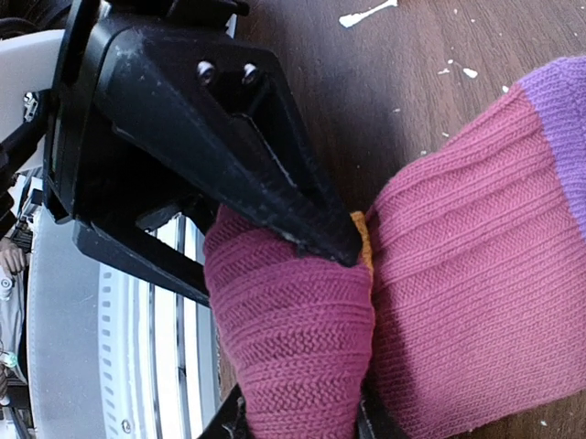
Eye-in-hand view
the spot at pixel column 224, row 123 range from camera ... 6.6 cm.
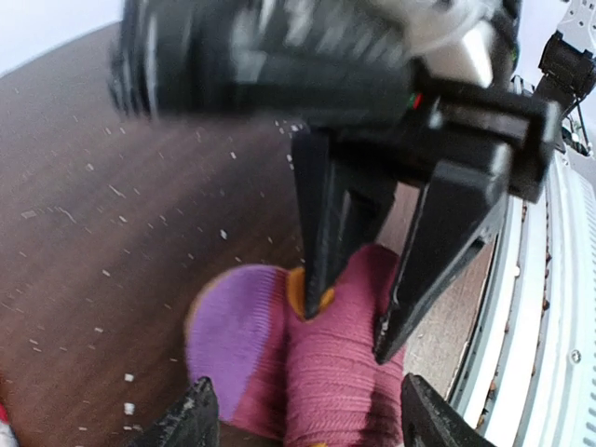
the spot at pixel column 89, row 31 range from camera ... 41.7 cm.
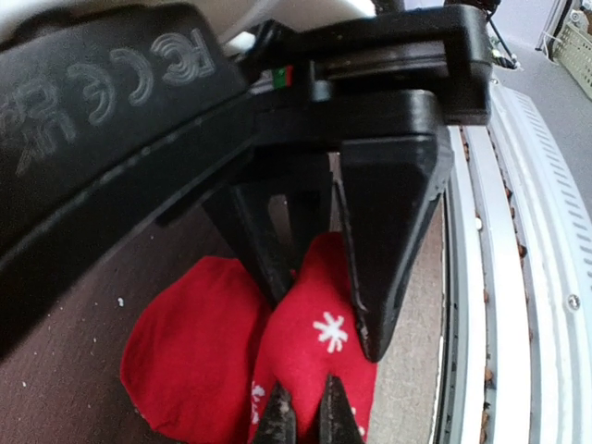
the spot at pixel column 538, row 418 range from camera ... 10.3 cm.
